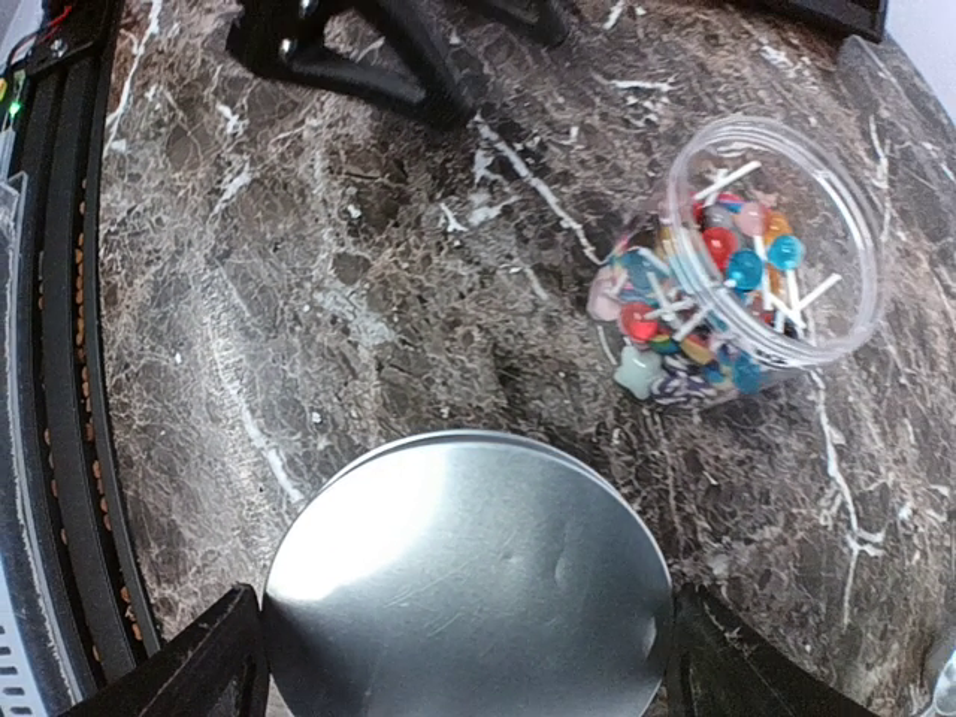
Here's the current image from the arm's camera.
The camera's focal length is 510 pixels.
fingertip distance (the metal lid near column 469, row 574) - 0.5 in
